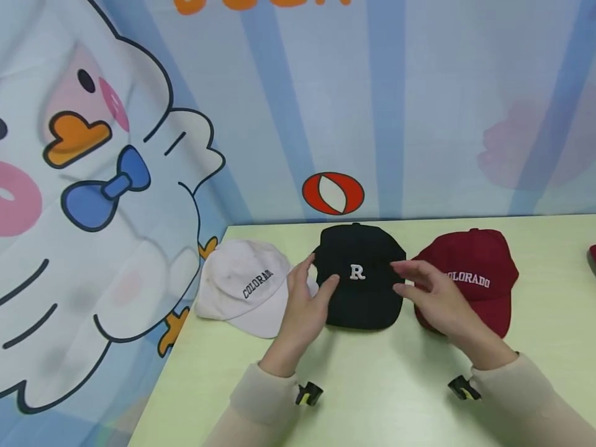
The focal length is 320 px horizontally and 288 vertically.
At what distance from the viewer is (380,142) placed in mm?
599

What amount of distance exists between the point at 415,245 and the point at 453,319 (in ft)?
1.333

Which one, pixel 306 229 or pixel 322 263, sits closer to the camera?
pixel 322 263

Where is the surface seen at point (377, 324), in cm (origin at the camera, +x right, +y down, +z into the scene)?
(14.3, 20.1, 56.2)

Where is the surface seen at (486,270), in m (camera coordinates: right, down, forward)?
(0.321, 0.089, 0.514)

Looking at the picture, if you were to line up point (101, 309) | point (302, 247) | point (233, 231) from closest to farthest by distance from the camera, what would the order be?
1. point (101, 309)
2. point (302, 247)
3. point (233, 231)

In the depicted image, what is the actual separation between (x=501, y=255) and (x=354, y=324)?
294 millimetres

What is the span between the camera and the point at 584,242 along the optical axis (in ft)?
1.873

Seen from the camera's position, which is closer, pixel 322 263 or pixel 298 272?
pixel 298 272

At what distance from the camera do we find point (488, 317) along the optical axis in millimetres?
501

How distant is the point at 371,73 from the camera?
1.648 ft

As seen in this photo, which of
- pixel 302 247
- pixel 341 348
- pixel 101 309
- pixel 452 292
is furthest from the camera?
pixel 302 247

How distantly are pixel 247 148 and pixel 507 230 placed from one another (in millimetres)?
577

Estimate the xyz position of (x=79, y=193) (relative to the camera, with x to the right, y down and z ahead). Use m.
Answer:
(-0.272, -0.041, 0.441)

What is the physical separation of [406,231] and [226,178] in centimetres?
46.3

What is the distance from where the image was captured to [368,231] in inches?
24.41

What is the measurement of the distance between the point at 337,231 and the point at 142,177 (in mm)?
348

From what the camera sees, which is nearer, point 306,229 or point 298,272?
point 298,272

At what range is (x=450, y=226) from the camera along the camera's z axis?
731mm

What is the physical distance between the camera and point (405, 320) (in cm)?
55.9

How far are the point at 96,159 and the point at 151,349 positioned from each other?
34.2 cm

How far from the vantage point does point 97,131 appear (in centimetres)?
44.2

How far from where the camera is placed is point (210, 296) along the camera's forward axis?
25.23 inches
